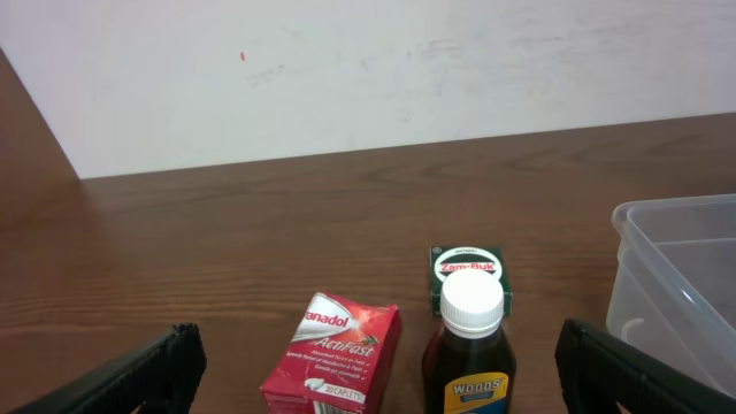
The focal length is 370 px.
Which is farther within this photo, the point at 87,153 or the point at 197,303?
the point at 87,153

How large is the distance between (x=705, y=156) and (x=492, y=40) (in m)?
0.312

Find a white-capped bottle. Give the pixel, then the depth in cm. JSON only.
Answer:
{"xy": [472, 344], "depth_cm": 18.2}

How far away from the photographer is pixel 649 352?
0.776ft

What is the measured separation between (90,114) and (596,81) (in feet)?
2.586

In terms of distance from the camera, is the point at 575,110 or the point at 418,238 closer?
the point at 418,238

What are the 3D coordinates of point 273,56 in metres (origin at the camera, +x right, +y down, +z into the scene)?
(-0.143, -0.221, 0.543)

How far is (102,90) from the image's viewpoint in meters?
0.574

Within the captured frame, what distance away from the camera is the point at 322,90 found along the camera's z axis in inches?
22.30

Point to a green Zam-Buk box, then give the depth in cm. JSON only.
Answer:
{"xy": [467, 257], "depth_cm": 32.8}

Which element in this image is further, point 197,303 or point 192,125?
point 192,125

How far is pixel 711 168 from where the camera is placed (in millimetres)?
450

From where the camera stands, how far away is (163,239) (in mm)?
466

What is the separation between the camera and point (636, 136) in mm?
545

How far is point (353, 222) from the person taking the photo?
44.6 cm

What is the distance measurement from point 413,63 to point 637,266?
414 mm

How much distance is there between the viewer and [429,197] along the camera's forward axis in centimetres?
47.3

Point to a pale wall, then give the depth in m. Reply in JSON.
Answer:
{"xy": [401, 69], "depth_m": 0.547}

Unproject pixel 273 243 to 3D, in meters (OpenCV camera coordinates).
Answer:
(-0.113, 0.040, 0.429)

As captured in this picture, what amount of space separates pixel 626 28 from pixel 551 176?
0.243 metres

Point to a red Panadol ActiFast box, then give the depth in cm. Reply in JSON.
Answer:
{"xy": [334, 352], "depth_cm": 25.0}
